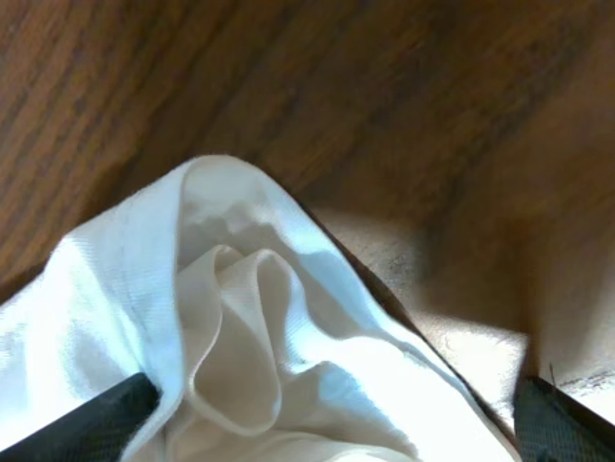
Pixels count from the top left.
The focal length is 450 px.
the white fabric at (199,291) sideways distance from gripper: Left 1.0 inches.
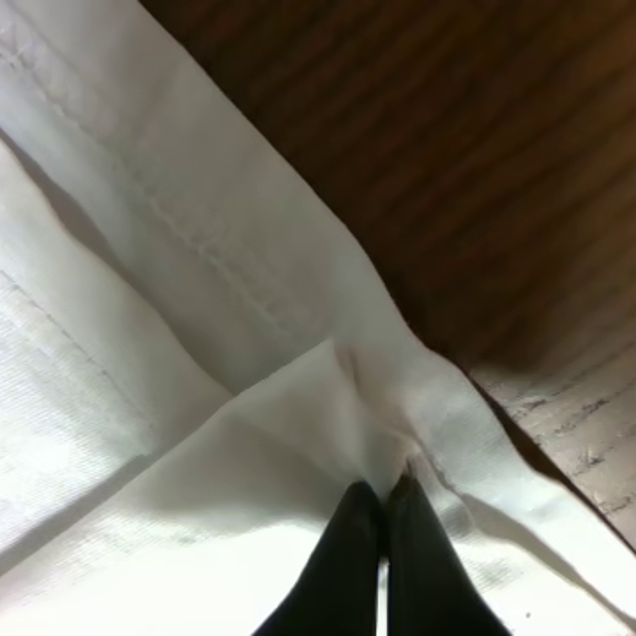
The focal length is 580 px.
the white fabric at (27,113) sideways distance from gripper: Left 2.0 inches.
